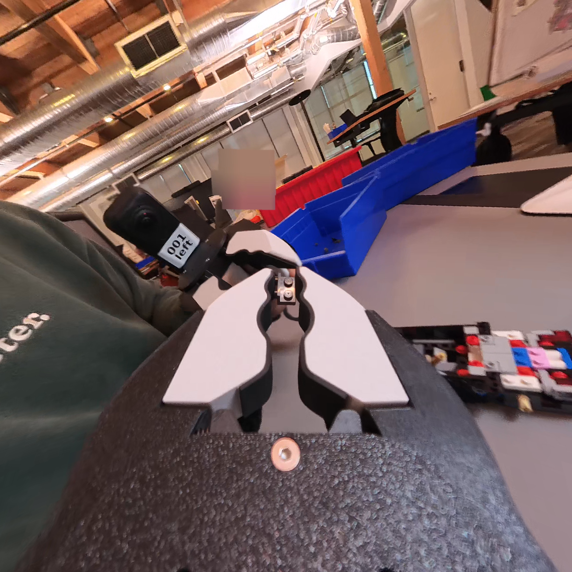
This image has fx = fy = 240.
Point <551, 66> is how far from the camera? Round it.
Answer: 25 centimetres.
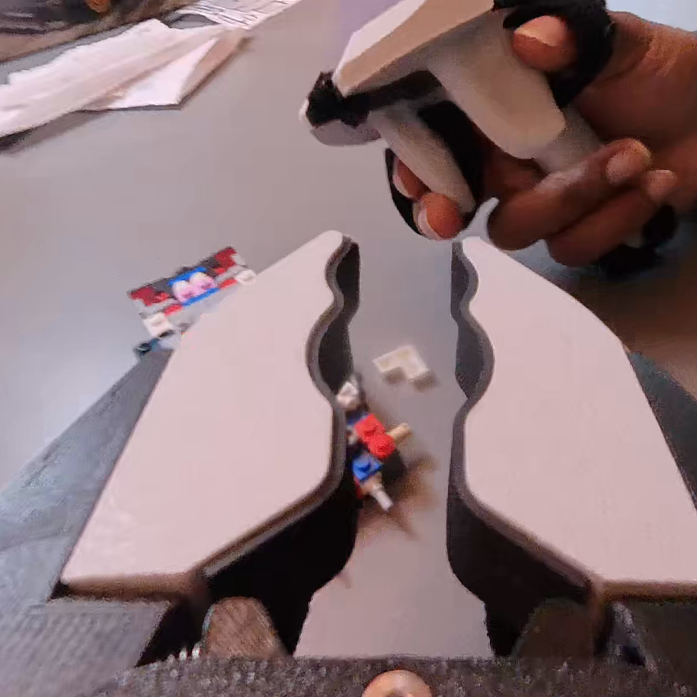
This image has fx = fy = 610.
Point <404, 600> is how far from the camera? Round it.
Answer: 18 centimetres.
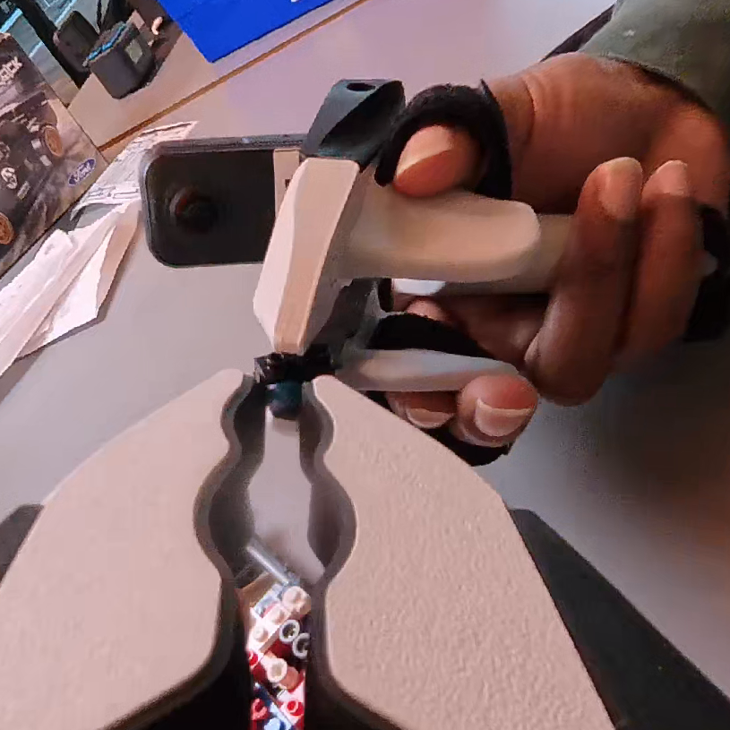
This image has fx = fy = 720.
Point <481, 502> is how far from the camera? Round it.
Answer: 10 centimetres.
